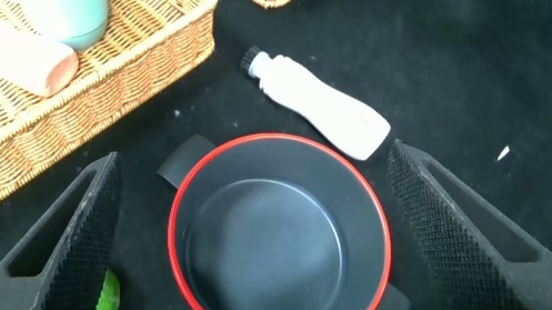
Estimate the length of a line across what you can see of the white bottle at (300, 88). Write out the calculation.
Real span ~ 15.0 cm
Edges: (249, 50), (378, 146)
Apparent span = sqrt((378 - 249)**2 + (146 - 50)**2) = 161 px
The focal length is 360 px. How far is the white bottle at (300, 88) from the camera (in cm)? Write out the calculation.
Distance = focal length * real span / apparent span = 360 * 15.0 / 161 = 33.5 cm
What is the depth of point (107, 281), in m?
0.239
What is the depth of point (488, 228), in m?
0.085
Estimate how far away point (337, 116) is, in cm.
31.7
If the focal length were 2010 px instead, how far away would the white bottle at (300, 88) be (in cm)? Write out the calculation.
Distance = focal length * real span / apparent span = 2010 * 15.0 / 161 = 187.3 cm
